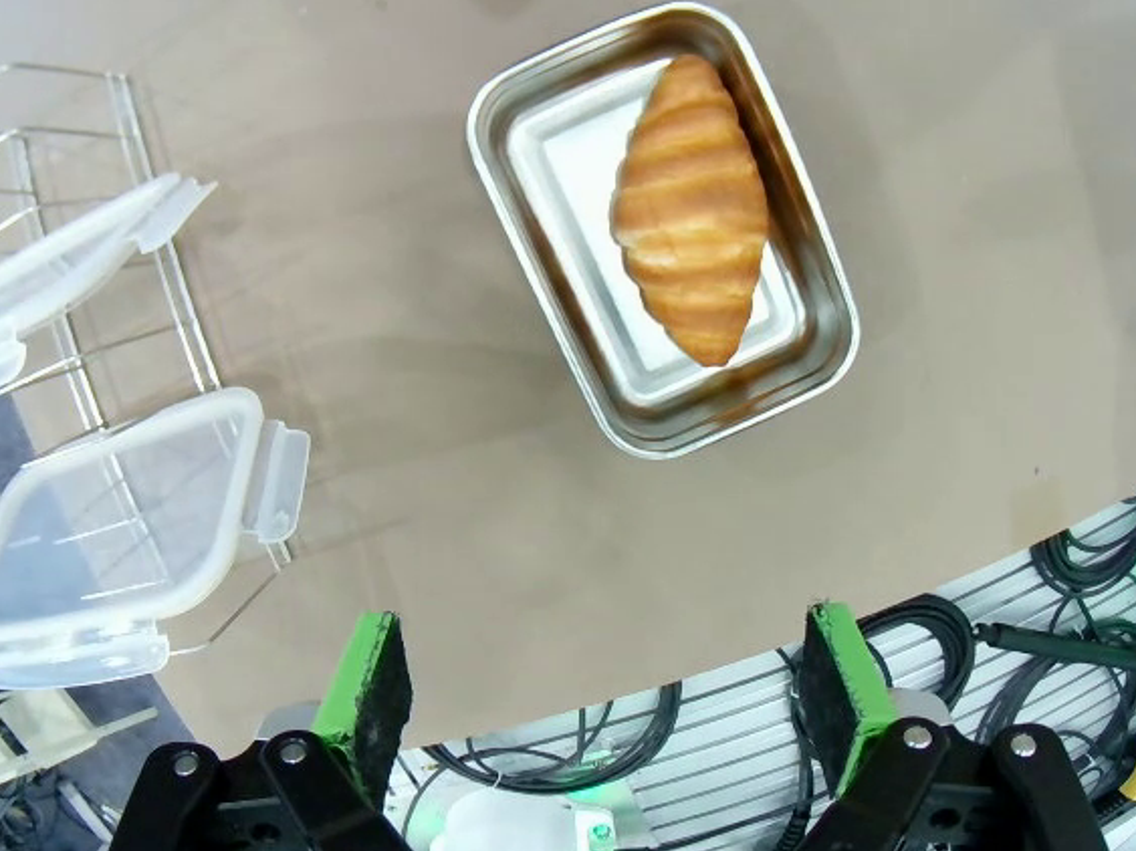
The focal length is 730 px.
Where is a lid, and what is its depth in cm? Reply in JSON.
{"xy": [1, 295], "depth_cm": 34.2}
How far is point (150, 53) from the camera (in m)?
0.32
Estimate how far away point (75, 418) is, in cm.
38.0
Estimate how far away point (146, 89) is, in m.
0.33
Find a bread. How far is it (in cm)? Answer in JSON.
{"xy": [691, 214], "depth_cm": 31.1}
